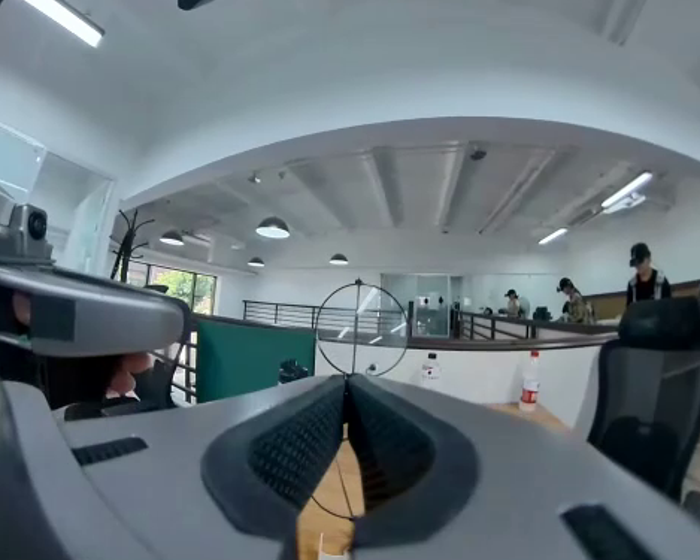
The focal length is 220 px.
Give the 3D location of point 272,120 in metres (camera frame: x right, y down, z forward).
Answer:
(-0.518, -1.067, 1.275)

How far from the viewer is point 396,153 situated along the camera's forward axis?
3.110m

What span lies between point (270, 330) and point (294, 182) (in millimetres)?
3495

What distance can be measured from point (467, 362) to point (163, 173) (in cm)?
265.1

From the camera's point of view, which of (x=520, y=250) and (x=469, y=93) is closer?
(x=469, y=93)

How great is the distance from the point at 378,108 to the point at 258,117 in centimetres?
87.2

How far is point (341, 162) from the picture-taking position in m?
3.347

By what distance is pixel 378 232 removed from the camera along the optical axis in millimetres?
5759

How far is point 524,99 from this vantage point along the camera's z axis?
82.0 centimetres

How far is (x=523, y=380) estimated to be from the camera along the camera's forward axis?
67.5 centimetres

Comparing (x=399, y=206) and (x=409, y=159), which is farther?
(x=399, y=206)

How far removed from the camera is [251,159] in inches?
54.48

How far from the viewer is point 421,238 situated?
5416 millimetres

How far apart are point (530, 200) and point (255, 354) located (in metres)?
4.661

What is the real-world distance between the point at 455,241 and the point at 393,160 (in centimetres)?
282.0

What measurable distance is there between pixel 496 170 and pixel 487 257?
2.419 metres

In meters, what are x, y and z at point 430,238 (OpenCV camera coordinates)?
(1.982, -1.017, 5.351)

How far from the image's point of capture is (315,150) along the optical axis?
129.4cm

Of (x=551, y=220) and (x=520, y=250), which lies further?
(x=520, y=250)

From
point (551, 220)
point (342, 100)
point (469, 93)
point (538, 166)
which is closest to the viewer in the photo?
point (469, 93)

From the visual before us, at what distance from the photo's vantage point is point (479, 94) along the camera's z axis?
0.895 metres

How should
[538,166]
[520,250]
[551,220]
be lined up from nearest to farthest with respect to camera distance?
1. [538,166]
2. [551,220]
3. [520,250]

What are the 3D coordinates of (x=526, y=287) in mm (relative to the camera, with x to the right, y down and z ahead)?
(3774, 190, 4184)
